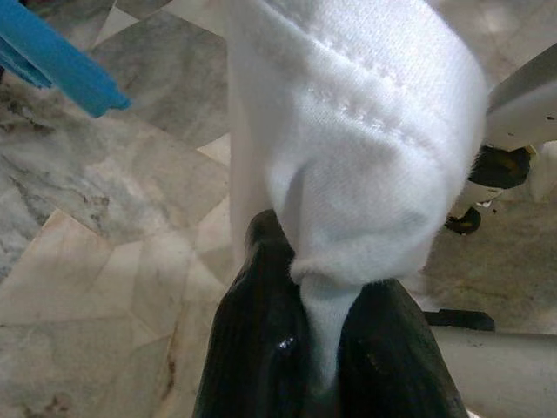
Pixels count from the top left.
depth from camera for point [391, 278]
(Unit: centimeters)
6.3 cm

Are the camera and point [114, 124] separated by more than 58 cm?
Yep

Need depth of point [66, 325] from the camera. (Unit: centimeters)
81.6 cm

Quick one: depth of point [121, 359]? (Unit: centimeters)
78.4 cm

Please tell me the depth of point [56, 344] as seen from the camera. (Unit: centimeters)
81.0 cm

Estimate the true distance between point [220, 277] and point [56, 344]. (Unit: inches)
16.6 in

